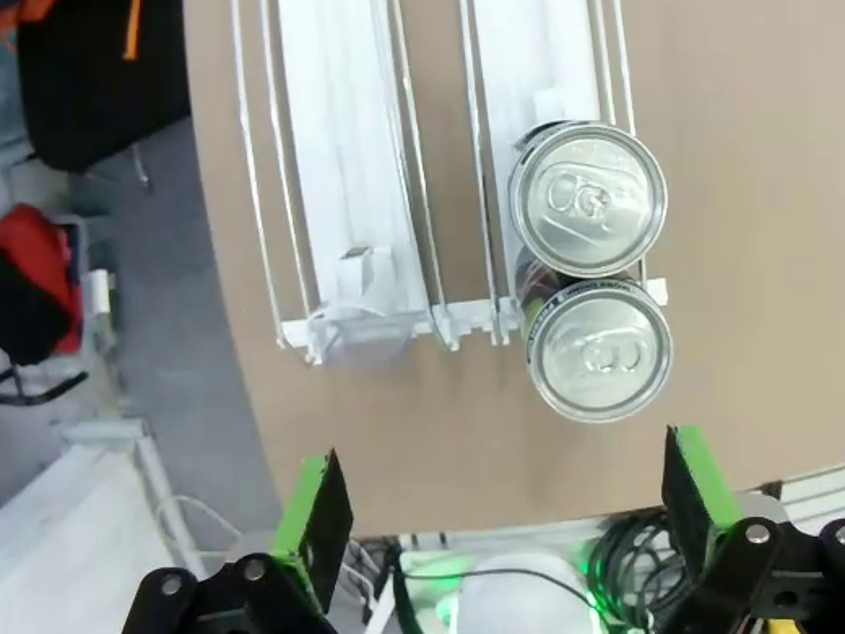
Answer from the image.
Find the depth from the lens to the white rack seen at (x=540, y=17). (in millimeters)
About 317 mm.
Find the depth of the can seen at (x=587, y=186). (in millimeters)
About 201 mm.
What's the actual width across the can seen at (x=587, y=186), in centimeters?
About 5.6 cm.
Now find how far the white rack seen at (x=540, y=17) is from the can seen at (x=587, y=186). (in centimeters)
About 16.9 cm.
